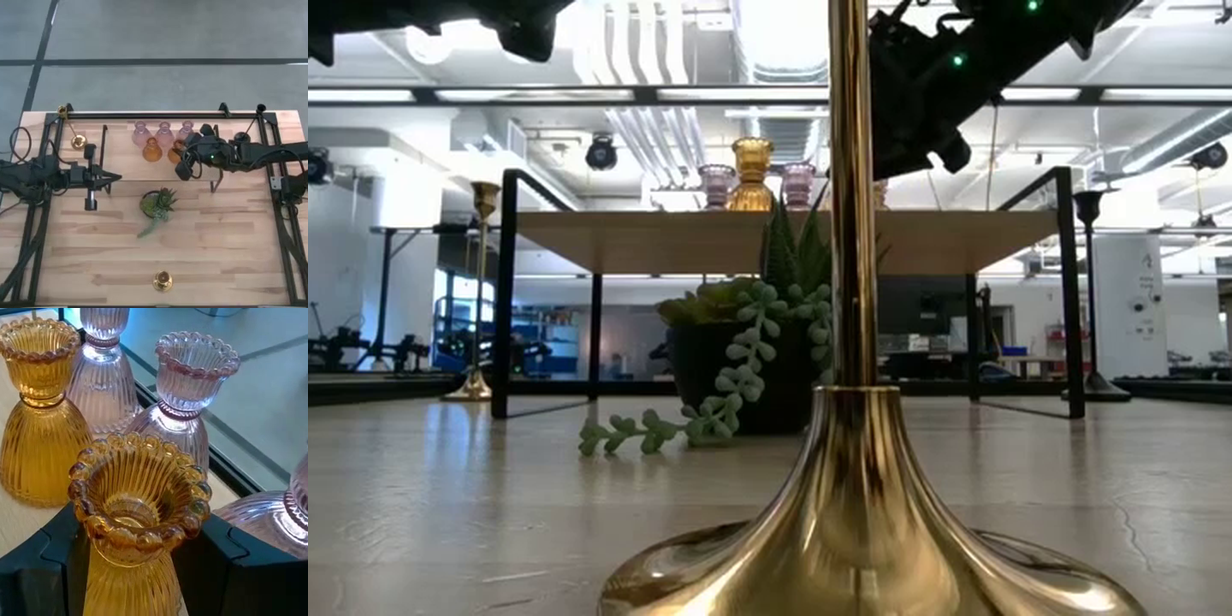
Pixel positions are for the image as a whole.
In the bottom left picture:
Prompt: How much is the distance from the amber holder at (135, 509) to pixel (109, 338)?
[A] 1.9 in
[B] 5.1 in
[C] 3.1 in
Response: [B]

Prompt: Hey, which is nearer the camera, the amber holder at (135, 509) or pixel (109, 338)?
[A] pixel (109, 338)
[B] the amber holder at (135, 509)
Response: [B]

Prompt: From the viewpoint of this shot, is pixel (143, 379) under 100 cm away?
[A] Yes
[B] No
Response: [B]

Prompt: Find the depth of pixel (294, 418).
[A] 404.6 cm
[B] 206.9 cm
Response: [B]

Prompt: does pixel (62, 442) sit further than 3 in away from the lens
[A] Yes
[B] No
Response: [A]

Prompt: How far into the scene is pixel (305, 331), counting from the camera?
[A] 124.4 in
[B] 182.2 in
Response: [A]

